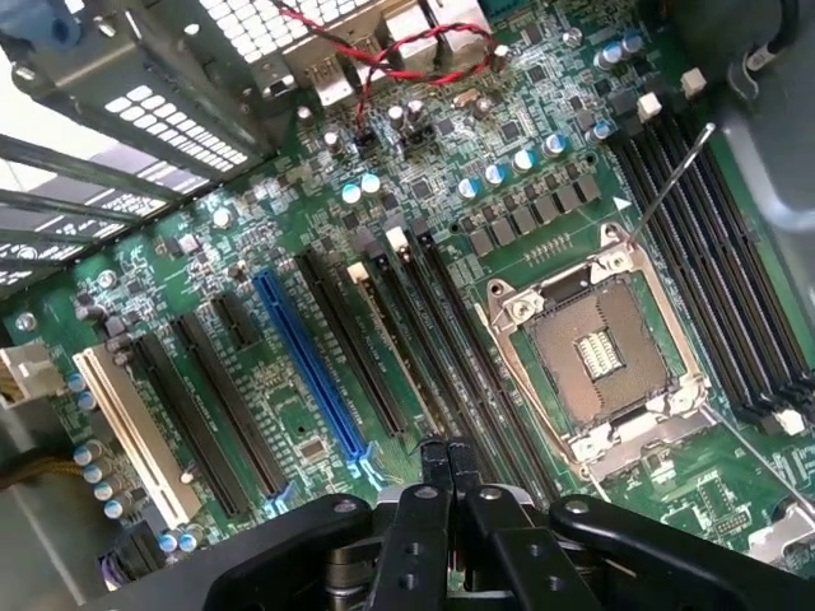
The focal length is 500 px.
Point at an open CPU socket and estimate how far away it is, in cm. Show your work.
Pixel: (599, 350)
Edges: (523, 391), (675, 317)
Size in the image = √((675 − 523)² + (391 − 317)²) = 169 px
Real size ≈ 7.6 cm
Distance from the camera = focal length × real size / size in the image = 500 × 7.6 / 169 = 22.5 cm
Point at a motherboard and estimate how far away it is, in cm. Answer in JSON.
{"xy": [228, 242], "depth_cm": 21.9}
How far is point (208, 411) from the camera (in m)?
0.224
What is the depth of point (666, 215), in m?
0.219
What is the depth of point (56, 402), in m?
0.223
